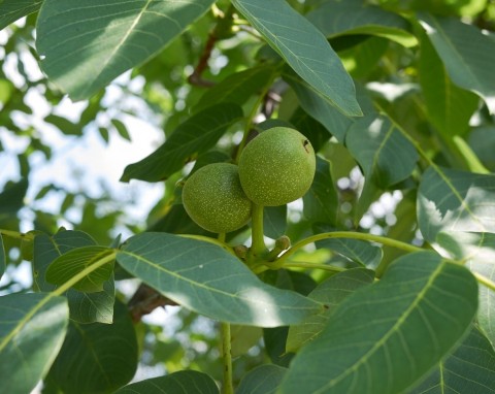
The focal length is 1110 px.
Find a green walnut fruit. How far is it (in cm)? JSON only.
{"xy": [276, 167], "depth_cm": 62.9}
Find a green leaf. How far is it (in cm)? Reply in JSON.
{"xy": [209, 281], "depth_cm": 54.8}
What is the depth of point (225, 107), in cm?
82.1
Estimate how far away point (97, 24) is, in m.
0.567
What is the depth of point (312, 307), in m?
0.540
